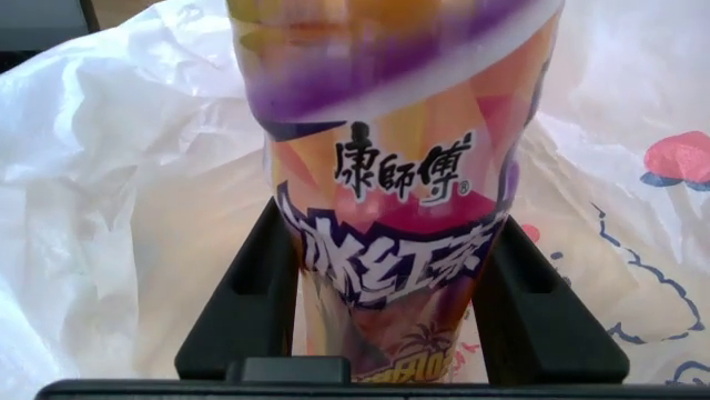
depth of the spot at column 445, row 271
82 millimetres

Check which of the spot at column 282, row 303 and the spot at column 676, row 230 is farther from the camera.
The spot at column 676, row 230

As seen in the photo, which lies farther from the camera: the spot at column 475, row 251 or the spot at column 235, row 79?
The spot at column 235, row 79

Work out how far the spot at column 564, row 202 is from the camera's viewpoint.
213 millimetres

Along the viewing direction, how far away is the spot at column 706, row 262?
172 millimetres

